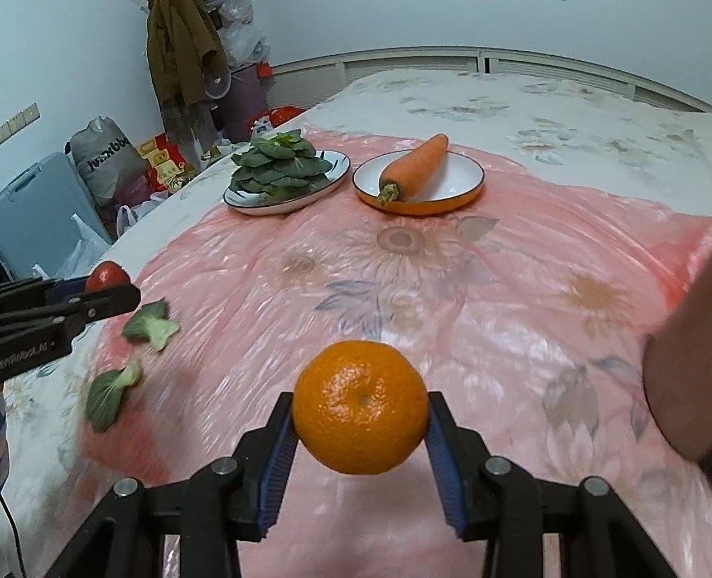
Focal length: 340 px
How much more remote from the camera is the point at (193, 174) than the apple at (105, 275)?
about 48.6 inches
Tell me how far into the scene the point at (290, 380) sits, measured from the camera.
about 9.7 inches
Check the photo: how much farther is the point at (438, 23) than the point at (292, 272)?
about 39.8 inches
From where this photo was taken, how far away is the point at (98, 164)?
about 42.2 inches
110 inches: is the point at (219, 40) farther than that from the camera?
no
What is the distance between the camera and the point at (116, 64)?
about 44.5 inches
